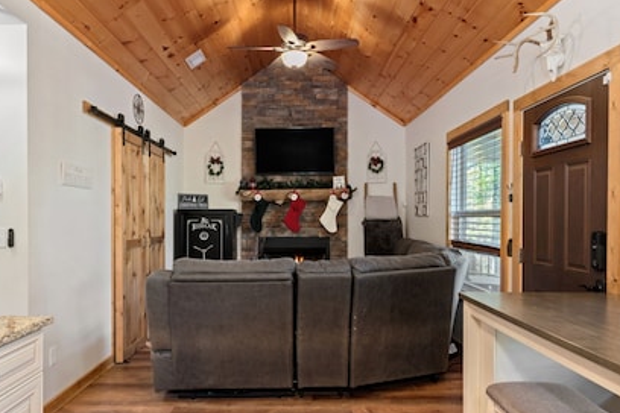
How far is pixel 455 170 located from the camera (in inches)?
182

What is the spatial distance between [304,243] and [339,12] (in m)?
3.00

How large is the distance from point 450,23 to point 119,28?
8.09ft

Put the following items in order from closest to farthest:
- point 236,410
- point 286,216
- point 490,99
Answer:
point 236,410 < point 490,99 < point 286,216

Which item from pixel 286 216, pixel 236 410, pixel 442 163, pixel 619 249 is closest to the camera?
pixel 619 249

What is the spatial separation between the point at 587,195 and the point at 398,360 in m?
1.55

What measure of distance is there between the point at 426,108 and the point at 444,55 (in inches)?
58.7

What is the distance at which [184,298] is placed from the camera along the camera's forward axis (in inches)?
112

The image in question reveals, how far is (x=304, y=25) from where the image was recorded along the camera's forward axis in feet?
17.2

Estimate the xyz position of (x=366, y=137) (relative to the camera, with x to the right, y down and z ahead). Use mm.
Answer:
(795, -969, 6512)

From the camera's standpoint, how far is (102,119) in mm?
3515

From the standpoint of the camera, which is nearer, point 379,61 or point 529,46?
point 529,46

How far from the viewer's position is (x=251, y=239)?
628 centimetres

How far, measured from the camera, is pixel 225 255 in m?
6.05

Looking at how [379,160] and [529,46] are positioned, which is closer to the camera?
[529,46]

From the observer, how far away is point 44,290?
268cm

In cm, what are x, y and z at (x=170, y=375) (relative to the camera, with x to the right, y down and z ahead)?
(-92, 111, 292)

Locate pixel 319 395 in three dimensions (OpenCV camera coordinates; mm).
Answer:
(64, 1293, 3062)

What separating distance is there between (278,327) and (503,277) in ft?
5.72

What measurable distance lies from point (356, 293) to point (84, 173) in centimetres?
209

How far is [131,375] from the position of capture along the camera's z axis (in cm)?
339

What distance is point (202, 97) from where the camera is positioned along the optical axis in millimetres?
5937
